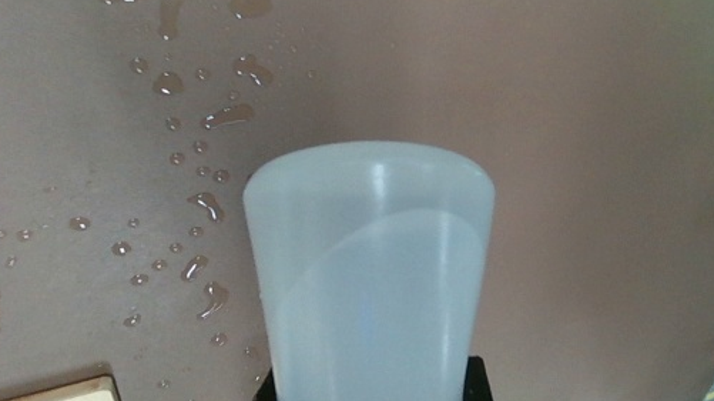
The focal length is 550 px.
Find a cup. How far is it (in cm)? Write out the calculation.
Location: (369, 231)
Endpoints: (267, 331), (472, 331)
Apparent size = 472 - 267 = 205 px
Real size ≈ 5.0 cm
Distance = focal length * real size / apparent size = 550 * 5.0 / 205 = 13.4 cm
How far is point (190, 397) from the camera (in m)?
0.46
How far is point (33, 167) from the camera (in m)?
0.33
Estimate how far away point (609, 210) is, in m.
0.58
